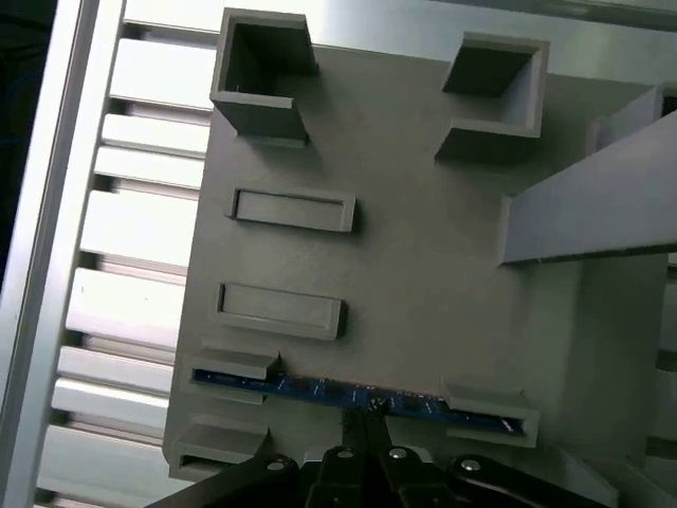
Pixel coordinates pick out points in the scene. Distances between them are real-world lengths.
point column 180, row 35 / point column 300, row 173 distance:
10 centimetres.
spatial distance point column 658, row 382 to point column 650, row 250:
13 centimetres.
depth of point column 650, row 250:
10 centimetres.
